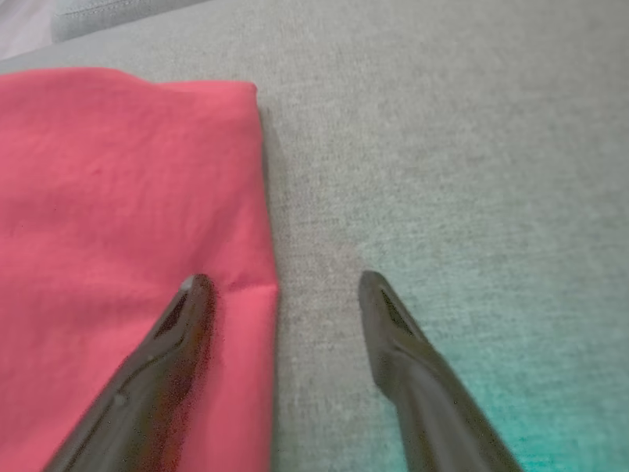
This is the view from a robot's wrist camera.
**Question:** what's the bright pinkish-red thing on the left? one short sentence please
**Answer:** it looks like a folded piece of cloth.

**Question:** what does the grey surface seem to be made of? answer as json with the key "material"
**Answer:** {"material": "fabric"}

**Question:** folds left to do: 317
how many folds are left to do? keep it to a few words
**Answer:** 317 folds

**Question:** Going by depth from the camera, is point 415,112 the nearer one relative to the red cloth at pixel 13,254? (yes/no)
**Answer:** No

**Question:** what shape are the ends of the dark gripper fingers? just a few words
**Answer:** narrow with rounded tips

